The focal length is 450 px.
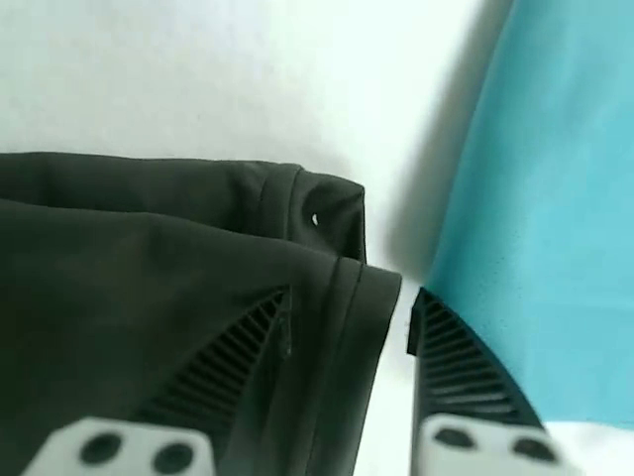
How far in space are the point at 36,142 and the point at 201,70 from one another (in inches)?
2.24

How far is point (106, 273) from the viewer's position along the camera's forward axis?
135 millimetres

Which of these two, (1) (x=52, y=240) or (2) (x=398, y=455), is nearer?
(1) (x=52, y=240)

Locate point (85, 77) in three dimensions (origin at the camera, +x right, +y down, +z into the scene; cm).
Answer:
(-7.3, -4.9, 13.6)

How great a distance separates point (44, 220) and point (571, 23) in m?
0.160

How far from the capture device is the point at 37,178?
13.5 cm

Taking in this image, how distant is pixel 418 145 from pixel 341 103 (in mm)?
28

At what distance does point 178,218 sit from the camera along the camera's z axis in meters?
0.134

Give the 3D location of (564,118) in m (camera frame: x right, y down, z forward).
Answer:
(0.068, -0.034, 0.128)

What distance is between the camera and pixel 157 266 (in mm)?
136

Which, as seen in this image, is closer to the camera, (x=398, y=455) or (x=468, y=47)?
(x=468, y=47)

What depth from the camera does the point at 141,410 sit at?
3.21 inches

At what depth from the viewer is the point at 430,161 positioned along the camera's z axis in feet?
0.475

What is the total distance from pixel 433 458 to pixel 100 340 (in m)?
0.111

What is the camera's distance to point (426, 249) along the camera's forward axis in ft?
0.498

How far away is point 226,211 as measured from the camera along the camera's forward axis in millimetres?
136
